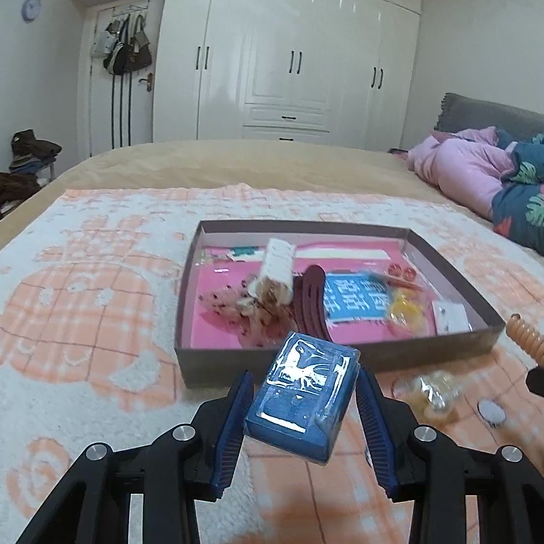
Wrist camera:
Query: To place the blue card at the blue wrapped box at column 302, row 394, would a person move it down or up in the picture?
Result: down
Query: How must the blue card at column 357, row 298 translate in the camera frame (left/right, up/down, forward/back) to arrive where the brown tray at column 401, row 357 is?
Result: 2.2 centimetres right, 5.0 centimetres down, 8.4 centimetres back
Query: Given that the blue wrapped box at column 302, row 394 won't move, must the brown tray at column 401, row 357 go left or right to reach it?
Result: left
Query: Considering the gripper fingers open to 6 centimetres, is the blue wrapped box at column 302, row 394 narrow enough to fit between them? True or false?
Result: true
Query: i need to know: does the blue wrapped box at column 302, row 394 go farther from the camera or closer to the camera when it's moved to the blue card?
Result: farther
